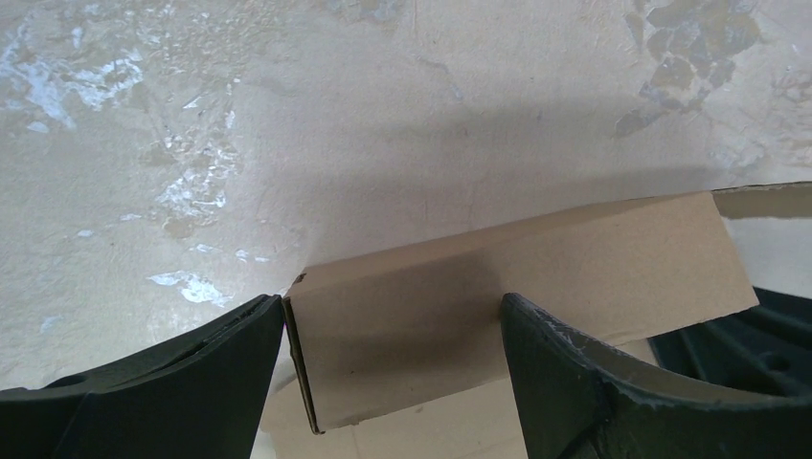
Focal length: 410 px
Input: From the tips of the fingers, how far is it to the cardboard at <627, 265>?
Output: 9.3cm
